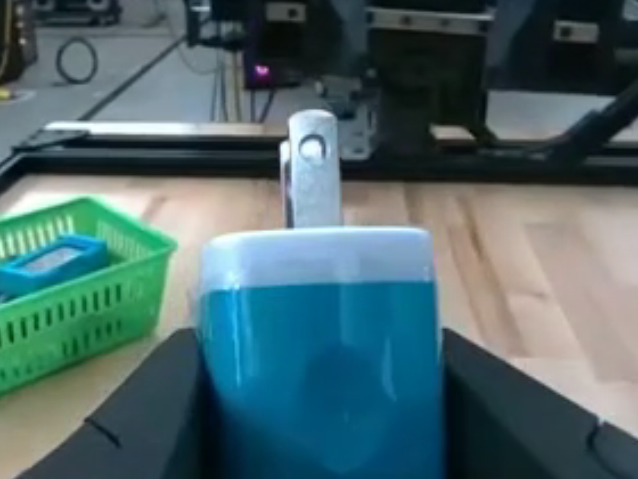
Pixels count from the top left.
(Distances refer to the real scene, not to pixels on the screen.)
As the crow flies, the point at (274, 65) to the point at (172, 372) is 33 cm.
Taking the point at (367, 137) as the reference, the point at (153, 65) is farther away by 414 cm.
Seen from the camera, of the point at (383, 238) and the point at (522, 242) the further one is the point at (522, 242).
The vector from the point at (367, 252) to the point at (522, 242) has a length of 50 cm.
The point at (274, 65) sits 40 cm from the camera.
